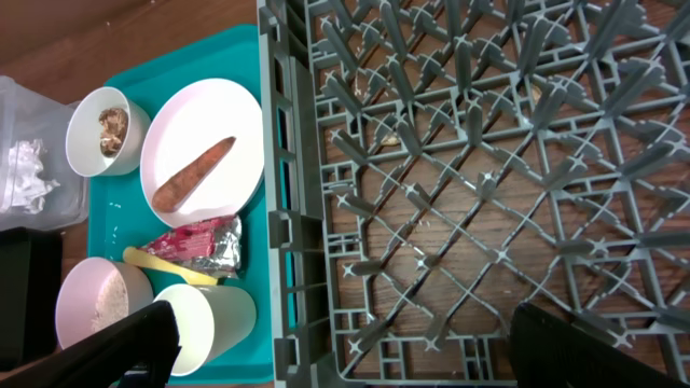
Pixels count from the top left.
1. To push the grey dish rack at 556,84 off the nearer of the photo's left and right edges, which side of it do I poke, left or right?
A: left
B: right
A
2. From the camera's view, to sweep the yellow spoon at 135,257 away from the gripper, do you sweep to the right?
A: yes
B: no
B
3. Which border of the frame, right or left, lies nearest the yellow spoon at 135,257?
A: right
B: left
B
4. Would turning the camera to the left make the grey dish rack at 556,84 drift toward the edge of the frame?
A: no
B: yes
B
